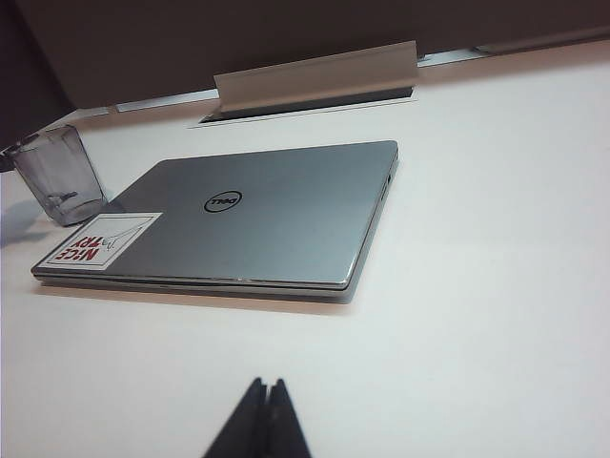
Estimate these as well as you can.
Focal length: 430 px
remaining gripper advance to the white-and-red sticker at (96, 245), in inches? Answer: 11.3 in
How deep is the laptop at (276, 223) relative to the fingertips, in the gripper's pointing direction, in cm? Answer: 26.3 cm
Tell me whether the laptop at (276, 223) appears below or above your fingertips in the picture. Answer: Above
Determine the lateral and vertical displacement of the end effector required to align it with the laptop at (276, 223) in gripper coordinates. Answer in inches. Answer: Left: 1.0 in, down: 4.5 in
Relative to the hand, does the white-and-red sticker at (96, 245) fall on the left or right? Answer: Left
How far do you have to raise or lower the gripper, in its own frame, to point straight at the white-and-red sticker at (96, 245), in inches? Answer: Down: 6.1 in
